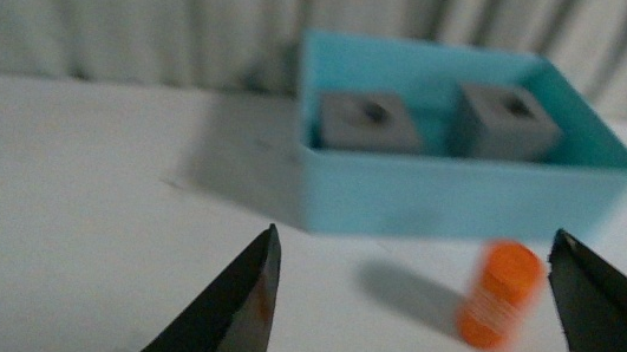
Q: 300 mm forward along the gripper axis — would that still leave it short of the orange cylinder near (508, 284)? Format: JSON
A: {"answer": false}
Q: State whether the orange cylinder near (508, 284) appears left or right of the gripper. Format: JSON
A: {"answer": "right"}
